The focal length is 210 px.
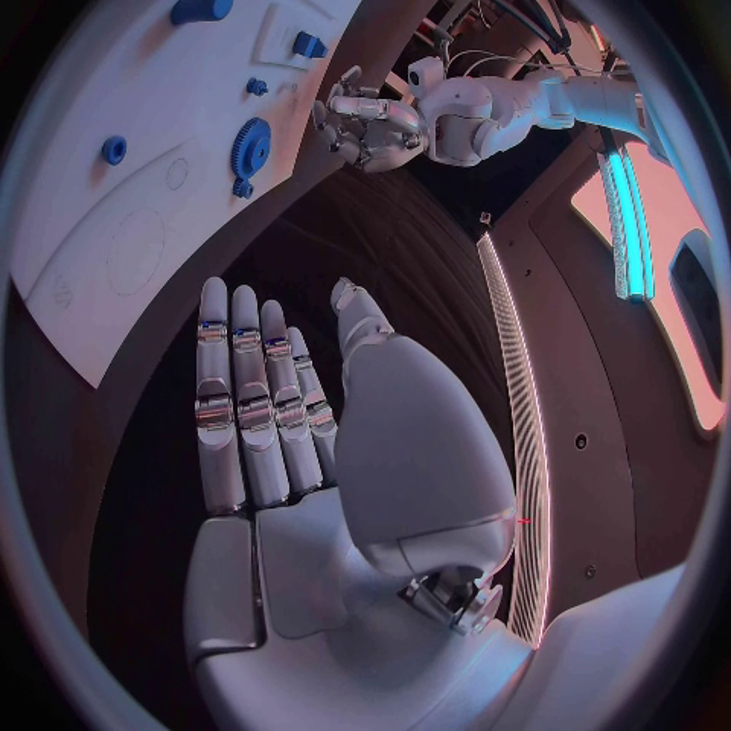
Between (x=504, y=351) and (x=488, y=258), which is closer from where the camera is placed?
(x=504, y=351)

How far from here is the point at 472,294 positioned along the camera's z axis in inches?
66.65

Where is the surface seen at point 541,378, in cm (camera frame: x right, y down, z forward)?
(155.4, 9.7, 136.4)

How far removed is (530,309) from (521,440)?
1.058 meters

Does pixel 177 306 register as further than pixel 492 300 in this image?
No

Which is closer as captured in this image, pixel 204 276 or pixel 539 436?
pixel 204 276

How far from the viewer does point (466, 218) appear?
7.808 feet

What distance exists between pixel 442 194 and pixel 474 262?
32.61 inches

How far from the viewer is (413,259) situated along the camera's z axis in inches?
45.65

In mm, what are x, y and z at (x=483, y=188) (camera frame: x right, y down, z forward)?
(1614, -1859, 2038)

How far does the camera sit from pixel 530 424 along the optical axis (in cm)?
133.7

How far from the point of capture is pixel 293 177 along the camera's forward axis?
13.52 inches

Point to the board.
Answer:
(92,227)

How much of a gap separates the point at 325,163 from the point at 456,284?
133.2 centimetres

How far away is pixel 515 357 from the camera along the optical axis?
1655mm

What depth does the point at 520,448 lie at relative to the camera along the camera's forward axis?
1.284 metres

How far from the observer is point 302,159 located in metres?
0.333

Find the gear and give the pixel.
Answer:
(247, 148)

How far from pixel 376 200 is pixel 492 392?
133.6 centimetres
